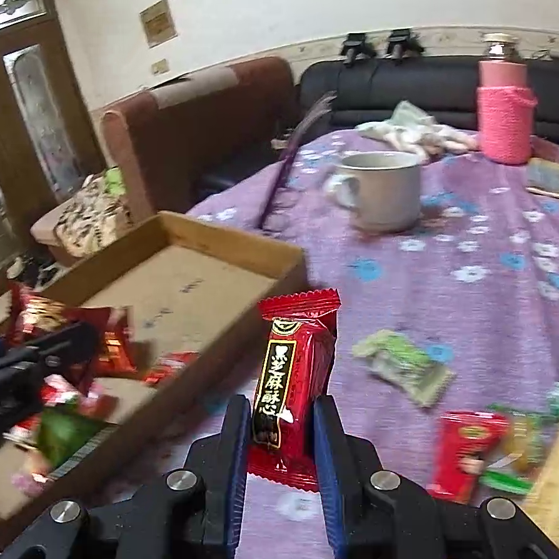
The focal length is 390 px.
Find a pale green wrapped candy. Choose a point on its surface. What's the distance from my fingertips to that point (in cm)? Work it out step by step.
Where the fingertips would meet: at (279, 411), depth ≈ 12.9 cm
Pale green wrapped candy: at (404, 366), depth ≈ 20.7 cm
Forward = object depth − fingertip depth = 20.7 − 12.9 = 7.8 cm
Right of the fingertips ≈ 7.2 cm
Down from the fingertips ≈ -0.3 cm
Straight-line distance = √(forward² + right² + down²) = √(7.8² + 7.2² + (-0.3)²) = 10.6 cm
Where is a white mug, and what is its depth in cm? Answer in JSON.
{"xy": [376, 187], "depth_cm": 32.3}
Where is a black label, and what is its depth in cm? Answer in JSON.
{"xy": [274, 387], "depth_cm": 12.4}
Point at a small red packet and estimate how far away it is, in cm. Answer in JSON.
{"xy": [464, 456], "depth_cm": 15.6}
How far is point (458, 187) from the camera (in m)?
0.408
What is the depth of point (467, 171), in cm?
44.3
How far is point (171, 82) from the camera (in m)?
1.293
